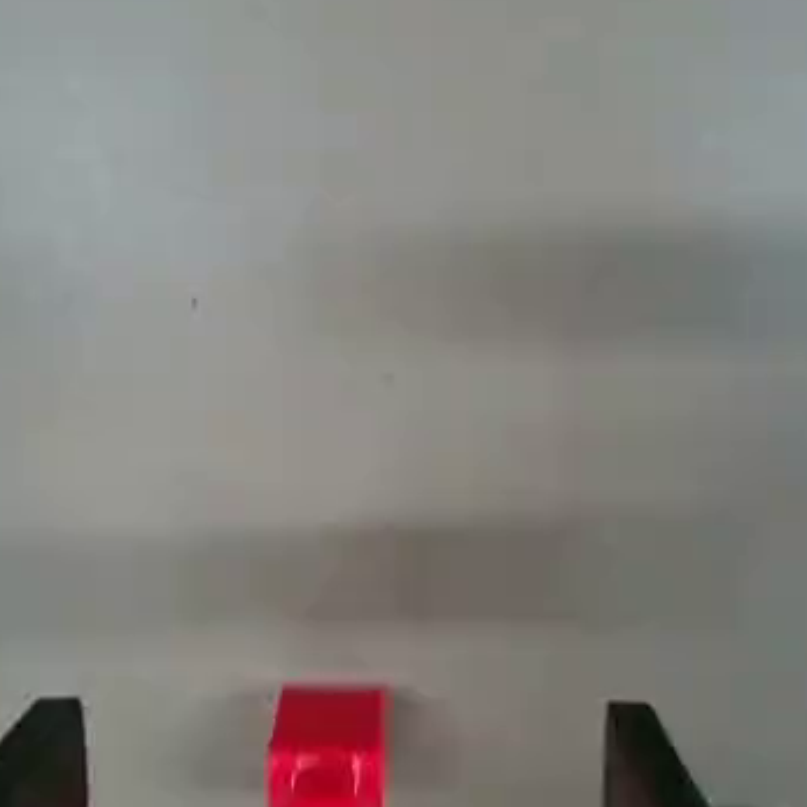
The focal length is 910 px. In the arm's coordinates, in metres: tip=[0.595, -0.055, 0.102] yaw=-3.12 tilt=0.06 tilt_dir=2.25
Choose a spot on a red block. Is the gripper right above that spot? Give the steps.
Red block: pixel (325, 770)
Going straight down, the gripper lands at: (361, 533)
Error right in the picture ≈ -0.010 m
Error up in the picture ≈ -0.057 m
Picture right, in the arm's axes = (cos(yaw), sin(yaw)) = (cos(-3.12), sin(-3.12)) = (-1.000, -0.022)
Picture up, in the arm's axes = (-sin(yaw), cos(yaw)) = (0.022, -1.000)
Move = error right × picture right + error up × picture up = -0.010 × (-1.000, -0.022) + (-0.057) × (0.022, -1.000) = (0.009, 0.057) m
Goal = tip + move = (0.595, -0.055) + (0.009, 0.057) = (0.604, 0.002) m
Distance to move = √(0.009² + 0.057²) = 0.058 m
Lined up (within 0.02 m)? 0.058 ≥ 0.02, so no
